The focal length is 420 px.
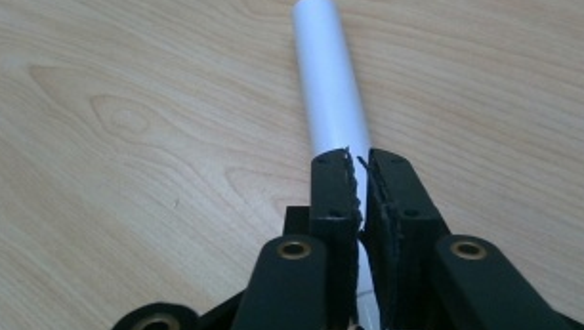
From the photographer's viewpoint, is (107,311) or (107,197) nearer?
(107,311)

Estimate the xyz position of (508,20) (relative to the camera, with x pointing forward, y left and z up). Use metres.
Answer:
(0.208, -0.114, 0.076)

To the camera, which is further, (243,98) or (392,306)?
(243,98)

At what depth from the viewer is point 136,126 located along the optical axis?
0.217 m

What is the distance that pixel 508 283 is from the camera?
5.8cm

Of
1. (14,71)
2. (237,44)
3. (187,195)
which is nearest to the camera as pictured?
(187,195)

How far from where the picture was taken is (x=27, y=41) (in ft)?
0.887

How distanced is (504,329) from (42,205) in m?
0.209

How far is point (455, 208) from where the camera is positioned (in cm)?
16.3

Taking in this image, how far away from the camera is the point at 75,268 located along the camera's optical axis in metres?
0.183

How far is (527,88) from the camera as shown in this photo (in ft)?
0.606

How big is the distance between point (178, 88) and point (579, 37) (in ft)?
0.678

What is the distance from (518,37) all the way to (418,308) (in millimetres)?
181

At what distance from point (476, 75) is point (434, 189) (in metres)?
0.066

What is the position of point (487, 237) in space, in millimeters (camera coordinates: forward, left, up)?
(155, -76, -28)

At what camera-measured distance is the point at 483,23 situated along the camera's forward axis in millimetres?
210

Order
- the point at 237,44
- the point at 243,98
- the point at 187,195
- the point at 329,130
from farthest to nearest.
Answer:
the point at 237,44 → the point at 243,98 → the point at 187,195 → the point at 329,130

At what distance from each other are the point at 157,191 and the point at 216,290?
0.187ft

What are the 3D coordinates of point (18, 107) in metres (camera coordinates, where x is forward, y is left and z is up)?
(0.240, 0.152, 0.032)

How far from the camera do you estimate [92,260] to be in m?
0.183

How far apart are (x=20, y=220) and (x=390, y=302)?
0.190 m

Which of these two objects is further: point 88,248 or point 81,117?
point 81,117

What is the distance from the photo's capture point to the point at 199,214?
0.606 feet
